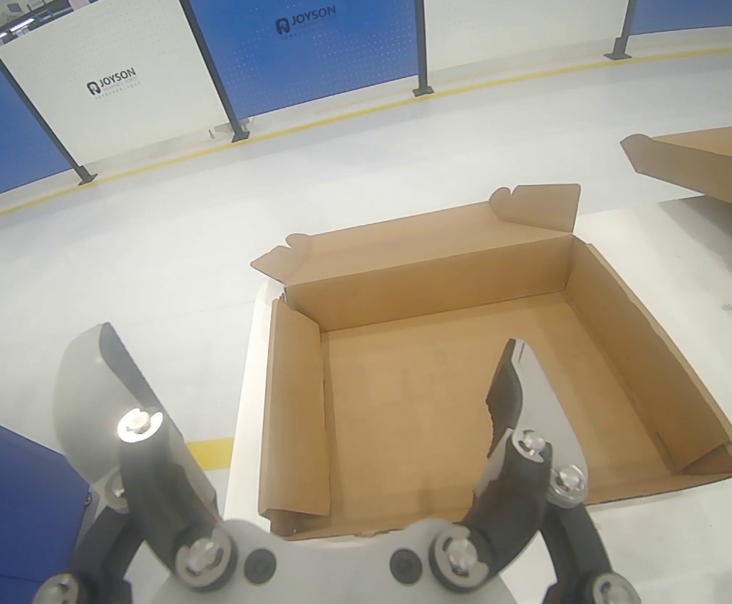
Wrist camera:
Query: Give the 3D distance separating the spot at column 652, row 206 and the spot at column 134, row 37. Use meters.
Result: Straight line: 2.95 m.
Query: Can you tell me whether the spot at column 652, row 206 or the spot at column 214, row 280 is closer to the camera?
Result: Pretty sure it's the spot at column 652, row 206.
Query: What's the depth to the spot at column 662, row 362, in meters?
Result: I'd say 0.27 m.
